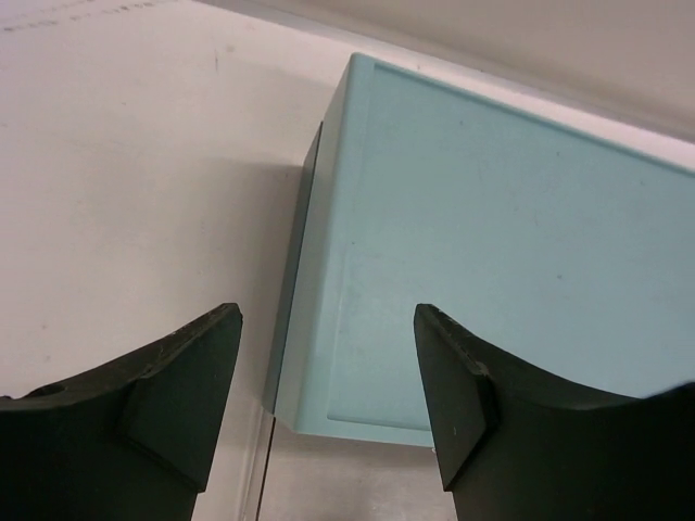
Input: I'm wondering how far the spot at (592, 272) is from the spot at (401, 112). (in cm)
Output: 17.1 centimeters.
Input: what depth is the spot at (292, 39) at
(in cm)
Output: 45.7 centimeters.
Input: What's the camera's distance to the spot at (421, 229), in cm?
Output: 25.9 centimeters.
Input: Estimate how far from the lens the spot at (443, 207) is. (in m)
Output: 0.268 meters.
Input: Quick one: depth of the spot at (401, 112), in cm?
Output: 27.6 centimeters.
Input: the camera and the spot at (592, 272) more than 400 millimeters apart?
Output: No.
